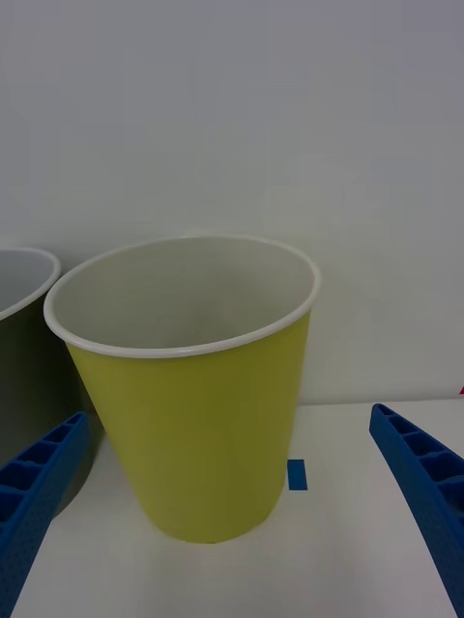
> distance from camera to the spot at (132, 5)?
0.297 m
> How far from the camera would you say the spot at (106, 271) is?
0.349 m
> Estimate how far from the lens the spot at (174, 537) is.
0.341 m
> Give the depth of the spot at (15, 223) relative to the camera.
0.386 m
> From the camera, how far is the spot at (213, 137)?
0.342 m
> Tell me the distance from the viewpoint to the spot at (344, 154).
0.346 m
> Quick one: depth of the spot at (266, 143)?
0.343 m
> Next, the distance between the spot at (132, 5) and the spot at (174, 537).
0.451 m
